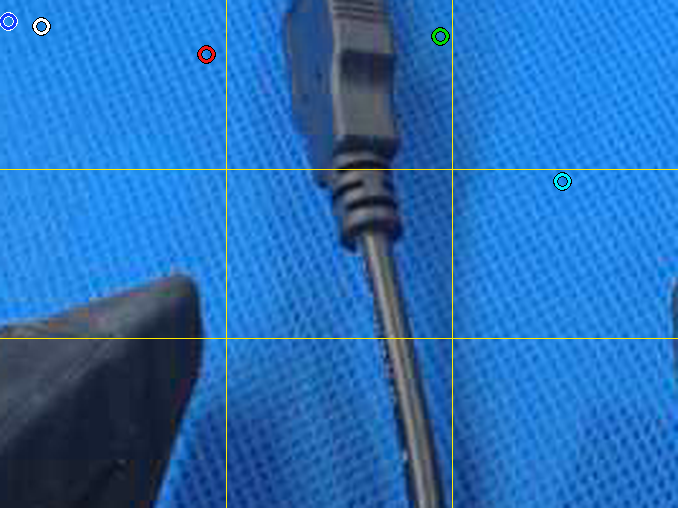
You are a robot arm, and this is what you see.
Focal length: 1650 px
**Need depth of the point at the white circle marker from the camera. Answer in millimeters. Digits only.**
208

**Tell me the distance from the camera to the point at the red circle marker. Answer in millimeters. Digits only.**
206

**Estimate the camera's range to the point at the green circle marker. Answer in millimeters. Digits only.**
207

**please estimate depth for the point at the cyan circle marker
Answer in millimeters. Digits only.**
195

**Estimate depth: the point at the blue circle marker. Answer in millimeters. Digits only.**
209

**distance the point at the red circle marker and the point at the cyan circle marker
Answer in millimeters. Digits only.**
47

